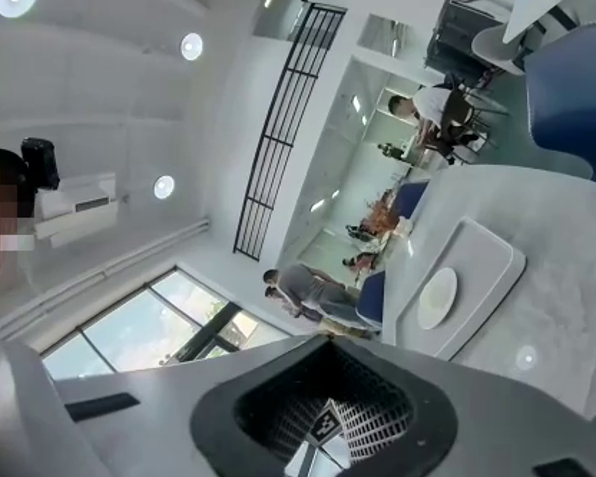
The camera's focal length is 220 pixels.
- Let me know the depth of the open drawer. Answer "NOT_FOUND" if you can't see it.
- NOT_FOUND
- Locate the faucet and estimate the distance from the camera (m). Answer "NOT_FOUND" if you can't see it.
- NOT_FOUND
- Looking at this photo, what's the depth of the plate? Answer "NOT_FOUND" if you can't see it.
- 0.44 metres.
